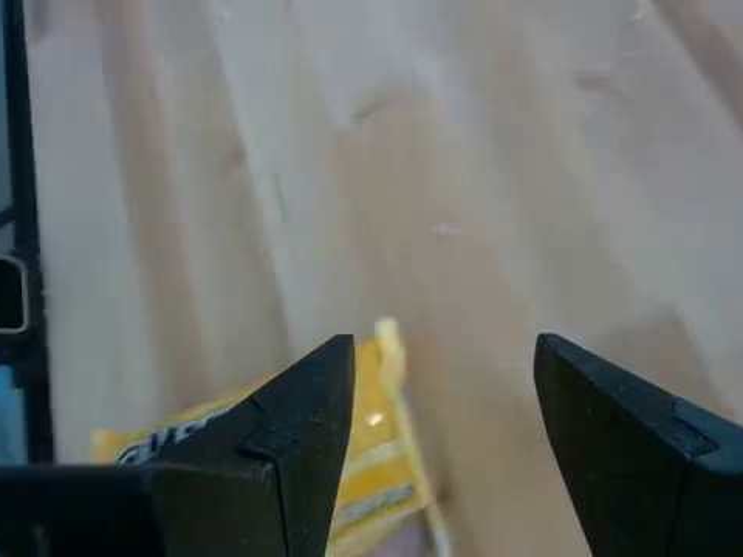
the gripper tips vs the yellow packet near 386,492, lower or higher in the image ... Higher.
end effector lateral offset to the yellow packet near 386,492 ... 0.02 metres to the left.
